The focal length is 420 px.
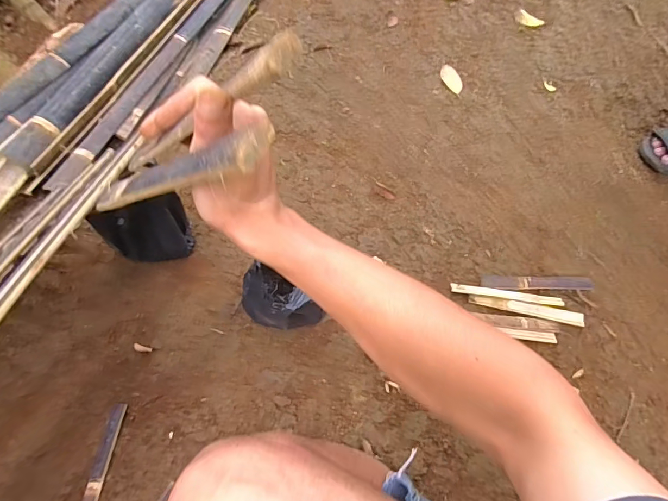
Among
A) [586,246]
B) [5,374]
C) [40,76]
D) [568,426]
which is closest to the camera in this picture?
[568,426]

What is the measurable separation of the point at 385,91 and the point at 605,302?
2.313ft

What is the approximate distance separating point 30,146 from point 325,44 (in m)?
0.78

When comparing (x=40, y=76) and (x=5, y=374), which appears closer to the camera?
(x=5, y=374)

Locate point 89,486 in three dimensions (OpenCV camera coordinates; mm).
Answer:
(-377, 364, 656)

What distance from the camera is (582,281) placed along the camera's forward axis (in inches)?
32.53

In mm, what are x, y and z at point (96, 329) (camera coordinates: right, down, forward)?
(-439, 146, 786)

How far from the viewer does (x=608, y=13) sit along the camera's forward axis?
1.32 m

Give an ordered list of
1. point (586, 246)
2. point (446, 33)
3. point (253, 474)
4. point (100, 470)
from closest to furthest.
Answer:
point (253, 474)
point (100, 470)
point (586, 246)
point (446, 33)

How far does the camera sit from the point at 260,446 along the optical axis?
11.89 inches

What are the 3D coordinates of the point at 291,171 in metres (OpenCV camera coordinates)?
(-0.098, -0.182, 0.979)

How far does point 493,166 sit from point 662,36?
0.78 meters

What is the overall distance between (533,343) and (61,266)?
93.7 cm

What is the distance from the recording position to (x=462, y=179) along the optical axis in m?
0.97

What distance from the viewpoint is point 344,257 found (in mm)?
317

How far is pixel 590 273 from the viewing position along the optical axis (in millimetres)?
837

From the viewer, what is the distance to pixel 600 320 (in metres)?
0.79

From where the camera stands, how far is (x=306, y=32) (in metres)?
1.22

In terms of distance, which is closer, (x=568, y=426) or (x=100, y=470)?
(x=568, y=426)

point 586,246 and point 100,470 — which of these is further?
point 586,246

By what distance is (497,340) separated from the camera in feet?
0.95

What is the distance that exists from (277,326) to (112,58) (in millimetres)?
824

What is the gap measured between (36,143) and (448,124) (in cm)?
94.9
